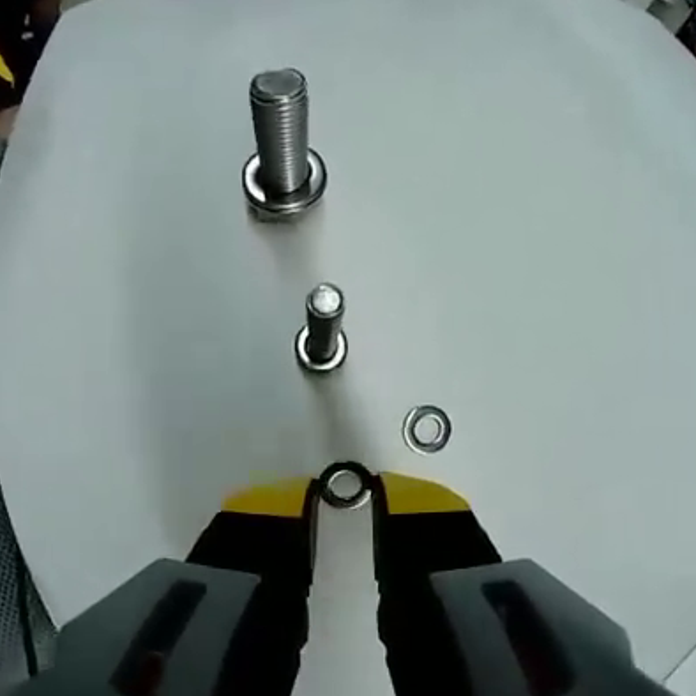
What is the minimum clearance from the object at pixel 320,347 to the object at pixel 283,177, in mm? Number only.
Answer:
45
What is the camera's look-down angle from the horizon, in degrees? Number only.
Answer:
77
